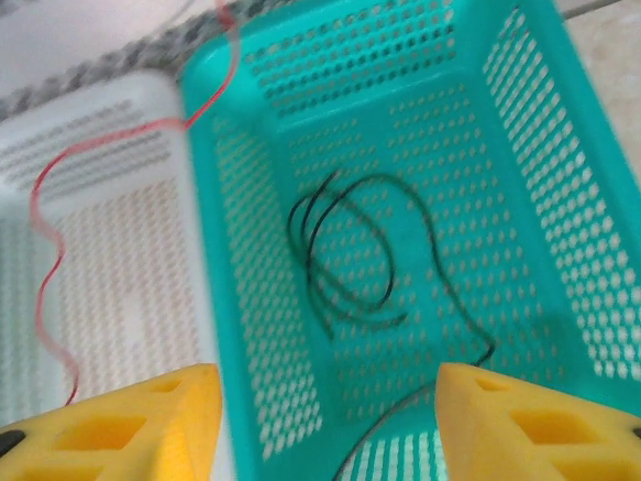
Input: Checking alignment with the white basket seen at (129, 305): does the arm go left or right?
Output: Left
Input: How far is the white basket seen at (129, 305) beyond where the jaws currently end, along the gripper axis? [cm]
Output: Approximately 27.0 centimeters
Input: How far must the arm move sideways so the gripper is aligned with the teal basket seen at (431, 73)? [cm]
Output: Right by 9.5 centimeters
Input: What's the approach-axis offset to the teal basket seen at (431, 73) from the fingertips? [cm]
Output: Approximately 33.3 centimeters
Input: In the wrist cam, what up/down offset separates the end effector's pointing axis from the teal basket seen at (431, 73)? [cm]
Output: Up by 2.4 centimeters
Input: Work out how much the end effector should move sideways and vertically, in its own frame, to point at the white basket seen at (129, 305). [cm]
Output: Left by 18.8 centimeters; down by 18.0 centimeters
